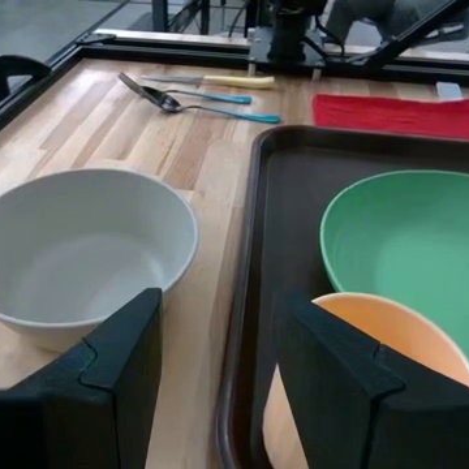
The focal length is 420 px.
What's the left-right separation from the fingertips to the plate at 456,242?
Best guess: 9.4 inches to the right.
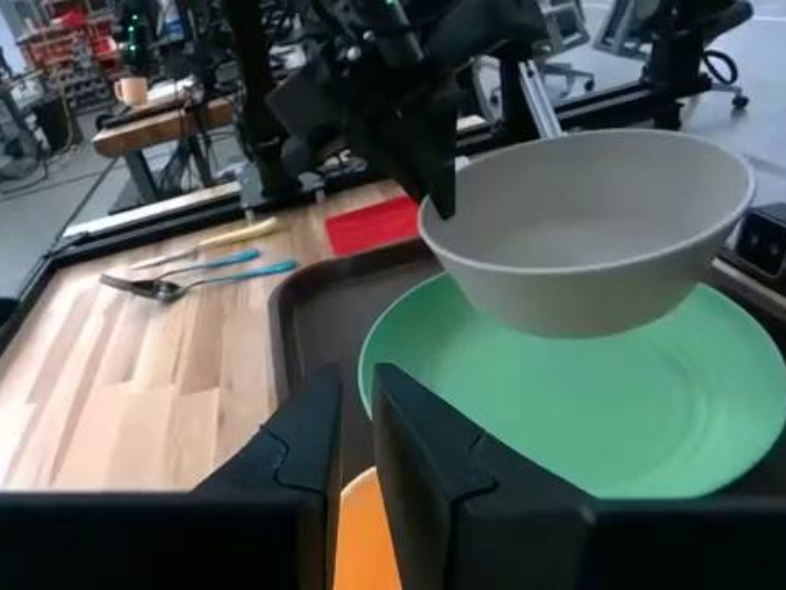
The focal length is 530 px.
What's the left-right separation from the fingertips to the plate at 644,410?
Best guess: 8.0 inches to the right.
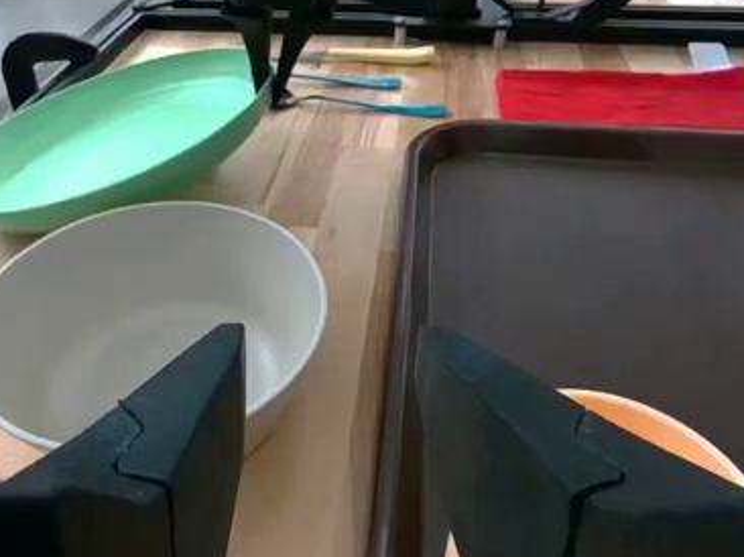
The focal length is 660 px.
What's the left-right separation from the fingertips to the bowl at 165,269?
Best guess: 3.1 inches to the left.
